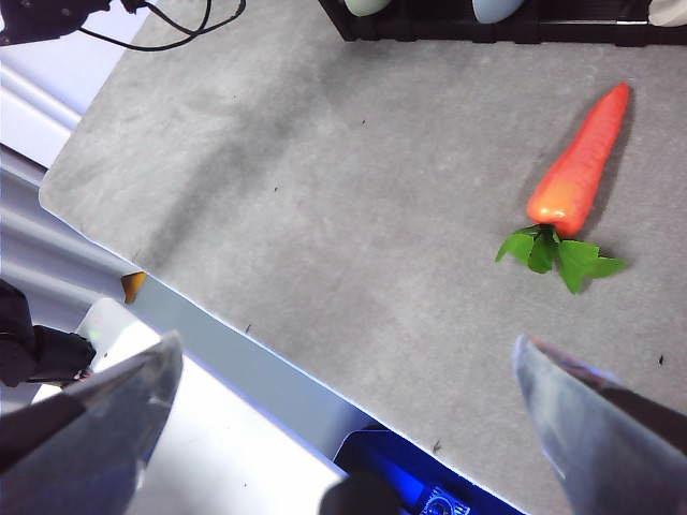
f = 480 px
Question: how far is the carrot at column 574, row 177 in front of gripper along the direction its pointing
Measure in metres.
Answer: 0.236

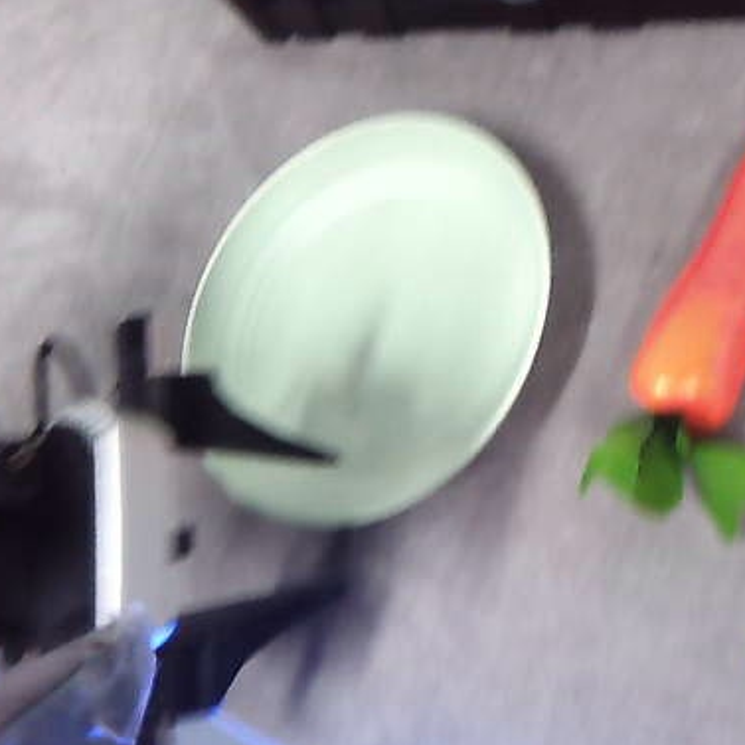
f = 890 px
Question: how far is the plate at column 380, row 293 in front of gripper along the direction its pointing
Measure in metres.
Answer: 0.327

